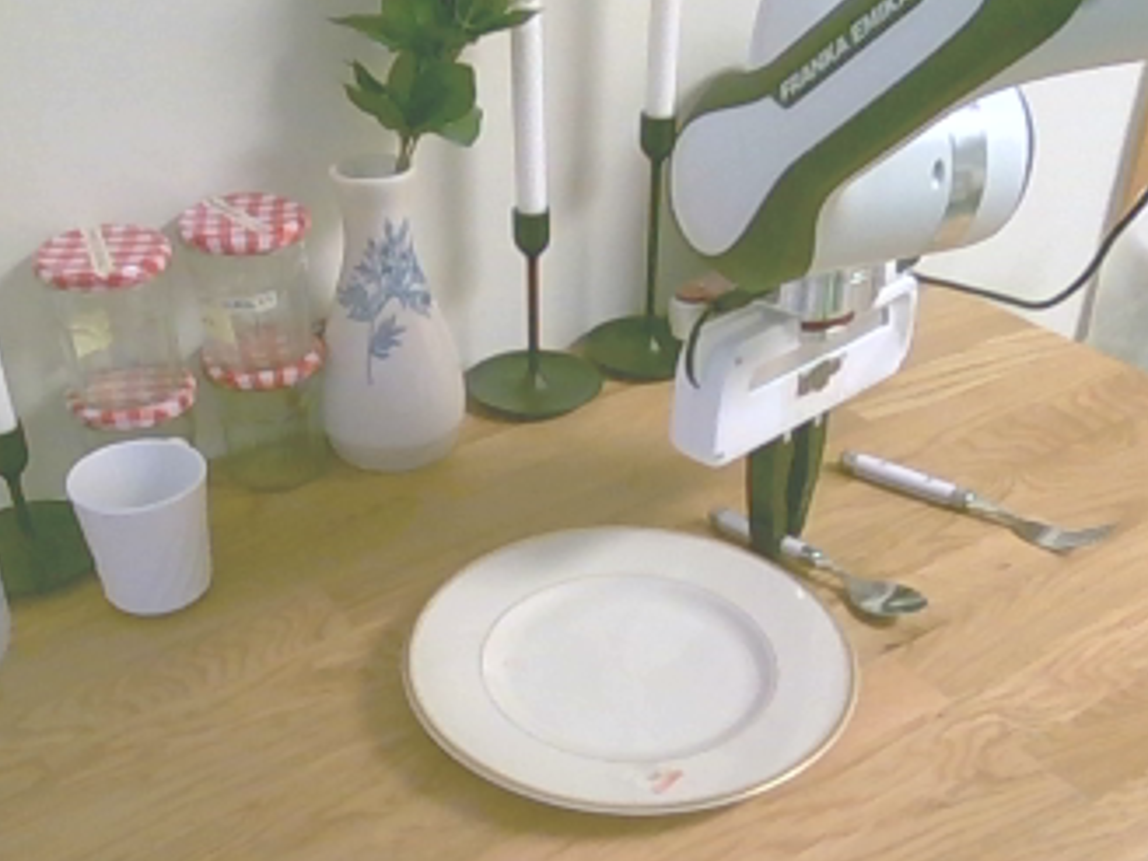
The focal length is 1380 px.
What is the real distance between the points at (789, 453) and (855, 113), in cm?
30.8
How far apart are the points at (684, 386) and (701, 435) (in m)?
0.029
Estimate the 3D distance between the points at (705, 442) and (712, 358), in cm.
4.8
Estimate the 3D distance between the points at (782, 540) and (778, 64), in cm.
35.1
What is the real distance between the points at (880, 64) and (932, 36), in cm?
2.8
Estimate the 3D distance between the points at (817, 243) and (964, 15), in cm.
13.9
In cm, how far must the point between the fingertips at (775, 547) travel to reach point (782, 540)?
2.0
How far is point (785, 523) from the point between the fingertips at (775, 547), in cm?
2.9
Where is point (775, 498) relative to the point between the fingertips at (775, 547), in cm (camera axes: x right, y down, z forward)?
-0.8, -2.9, -3.9
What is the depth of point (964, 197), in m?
0.653
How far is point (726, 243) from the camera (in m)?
0.643
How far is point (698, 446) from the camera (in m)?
0.782
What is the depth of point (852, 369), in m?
0.849
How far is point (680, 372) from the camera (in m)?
0.776
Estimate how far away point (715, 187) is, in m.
0.633
